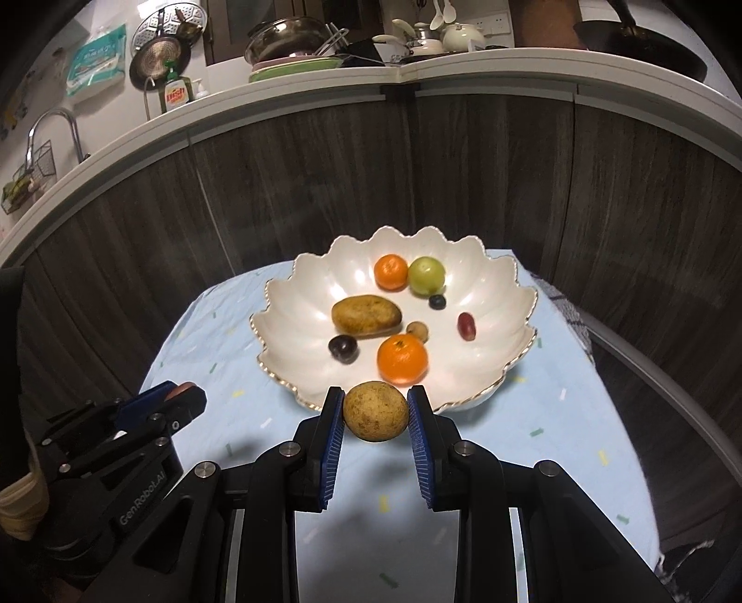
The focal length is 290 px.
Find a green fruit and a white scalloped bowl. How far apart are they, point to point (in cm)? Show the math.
Green fruit: at (426, 275), depth ≈ 33.4 cm
White scalloped bowl: at (295, 329), depth ≈ 31.6 cm
Offset in the image plane ≈ 16.5 cm
Depth offset = 33.4 - 31.6 = 1.8 cm
Total distance = √(offset in the image plane² + depth offset²) = √(16.5² + 1.8²) = 16.6 cm
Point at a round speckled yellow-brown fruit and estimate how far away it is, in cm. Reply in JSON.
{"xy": [374, 409], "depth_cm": 10.0}
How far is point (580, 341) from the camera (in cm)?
27.1
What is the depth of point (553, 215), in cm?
35.3
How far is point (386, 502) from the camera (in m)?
0.188
